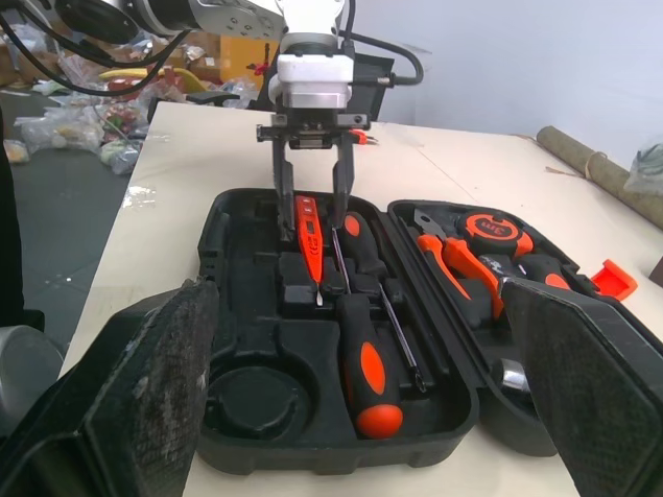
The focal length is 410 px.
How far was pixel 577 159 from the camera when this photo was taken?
26.90 inches

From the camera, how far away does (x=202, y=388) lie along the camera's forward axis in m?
0.08

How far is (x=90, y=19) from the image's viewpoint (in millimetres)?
327

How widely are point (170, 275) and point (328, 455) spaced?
18.0cm

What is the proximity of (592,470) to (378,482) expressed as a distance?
14.4 centimetres

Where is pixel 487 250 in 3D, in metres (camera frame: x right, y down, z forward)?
(0.131, 0.001, 0.345)

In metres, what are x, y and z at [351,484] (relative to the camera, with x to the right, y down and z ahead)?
(0.009, 0.109, 0.187)

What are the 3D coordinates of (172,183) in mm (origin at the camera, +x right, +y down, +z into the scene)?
(-162, -67, 415)

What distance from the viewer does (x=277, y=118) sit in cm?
31.3

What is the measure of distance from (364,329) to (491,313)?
101 millimetres

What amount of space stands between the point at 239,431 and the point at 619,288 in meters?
0.30

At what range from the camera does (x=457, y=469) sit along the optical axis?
199mm

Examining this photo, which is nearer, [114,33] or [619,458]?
[619,458]

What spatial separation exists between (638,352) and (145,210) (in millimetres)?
372

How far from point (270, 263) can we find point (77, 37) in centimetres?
26.1

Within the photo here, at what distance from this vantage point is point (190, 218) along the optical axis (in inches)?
14.16

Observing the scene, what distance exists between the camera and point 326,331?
23.3 centimetres

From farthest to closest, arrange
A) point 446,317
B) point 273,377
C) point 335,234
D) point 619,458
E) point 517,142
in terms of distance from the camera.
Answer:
point 517,142, point 335,234, point 446,317, point 273,377, point 619,458

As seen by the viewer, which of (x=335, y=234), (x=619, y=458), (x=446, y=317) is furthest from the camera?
(x=335, y=234)

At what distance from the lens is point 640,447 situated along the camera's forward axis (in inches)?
2.21

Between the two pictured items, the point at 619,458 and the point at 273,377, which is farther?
the point at 273,377

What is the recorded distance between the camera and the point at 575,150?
69.6cm
